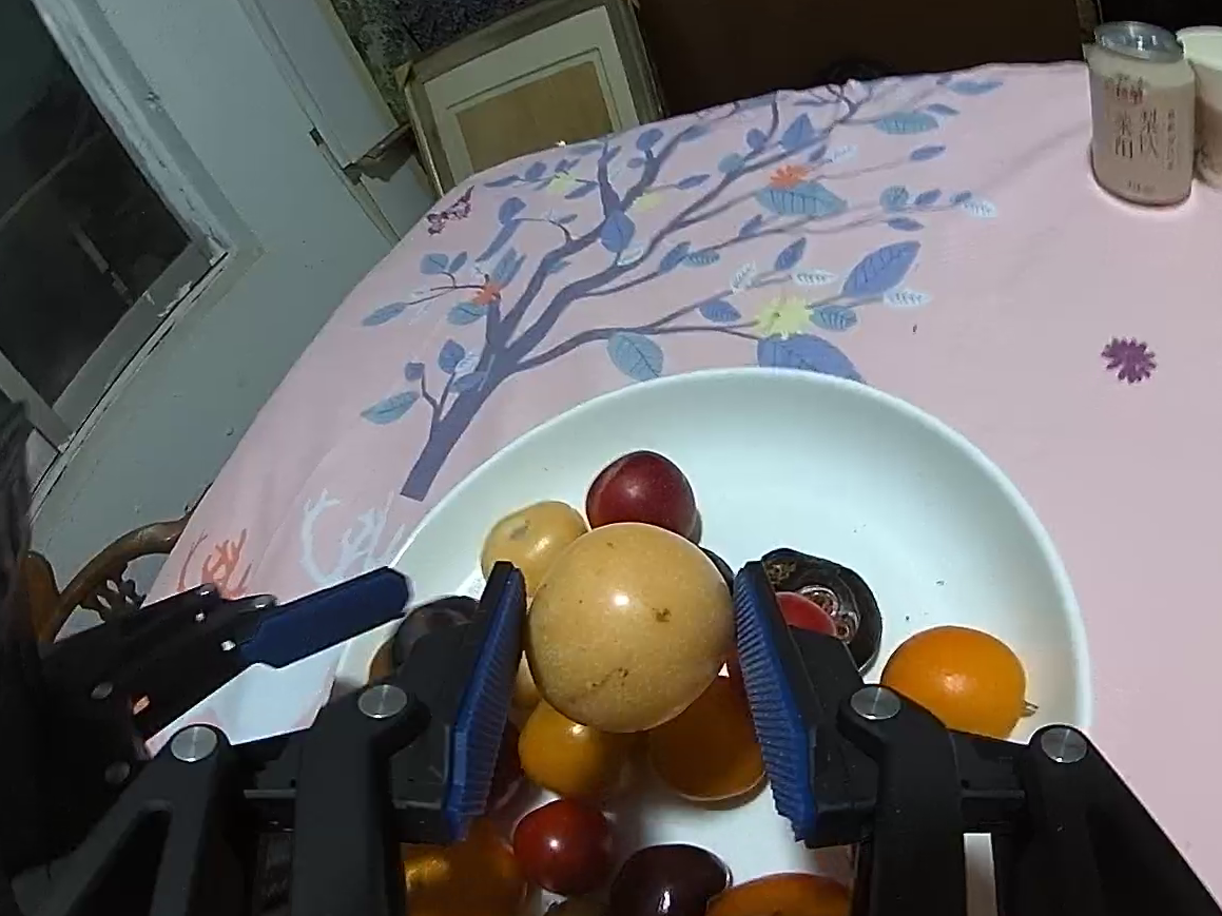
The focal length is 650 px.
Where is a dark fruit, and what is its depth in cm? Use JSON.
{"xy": [664, 889], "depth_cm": 13.7}
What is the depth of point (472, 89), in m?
1.31
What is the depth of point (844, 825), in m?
0.06
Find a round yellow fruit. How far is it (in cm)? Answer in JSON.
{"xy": [628, 622], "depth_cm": 10.3}
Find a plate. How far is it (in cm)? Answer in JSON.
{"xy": [822, 465], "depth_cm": 22.8}
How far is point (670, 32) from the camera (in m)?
1.11
